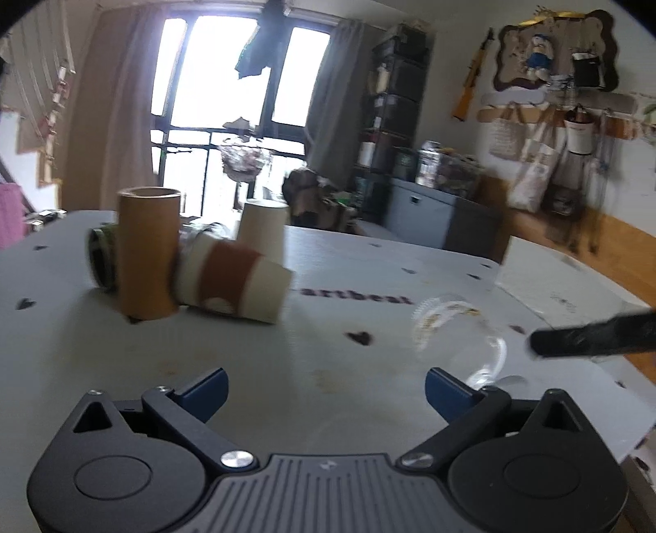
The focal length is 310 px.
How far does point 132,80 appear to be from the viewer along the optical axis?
1.556 m

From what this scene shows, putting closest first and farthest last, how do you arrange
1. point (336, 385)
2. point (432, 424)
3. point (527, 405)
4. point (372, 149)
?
point (527, 405) → point (432, 424) → point (336, 385) → point (372, 149)

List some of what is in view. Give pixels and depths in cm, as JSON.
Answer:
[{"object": "tall brown cardboard tube", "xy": [148, 254], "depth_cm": 23.2}, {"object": "white paper cup", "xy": [262, 229], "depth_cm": 32.4}]

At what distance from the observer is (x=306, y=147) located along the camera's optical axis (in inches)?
87.68

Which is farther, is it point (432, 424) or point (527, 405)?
point (432, 424)

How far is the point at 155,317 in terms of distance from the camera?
0.847 feet

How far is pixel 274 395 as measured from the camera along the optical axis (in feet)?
0.699

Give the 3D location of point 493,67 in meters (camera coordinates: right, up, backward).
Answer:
(1.063, 1.477, -1.312)

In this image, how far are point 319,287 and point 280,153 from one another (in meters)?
2.244

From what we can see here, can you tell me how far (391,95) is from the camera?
65.57 inches

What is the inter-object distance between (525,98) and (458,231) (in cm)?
91.9

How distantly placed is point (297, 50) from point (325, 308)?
102.10 inches

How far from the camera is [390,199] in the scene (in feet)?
6.200

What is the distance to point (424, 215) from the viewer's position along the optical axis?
1.533 metres

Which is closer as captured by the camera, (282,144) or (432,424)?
(432,424)

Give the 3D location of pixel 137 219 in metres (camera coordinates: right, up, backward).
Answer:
(-0.160, 0.066, -0.215)

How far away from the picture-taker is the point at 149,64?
5.076 feet

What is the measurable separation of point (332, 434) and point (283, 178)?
5.207 ft
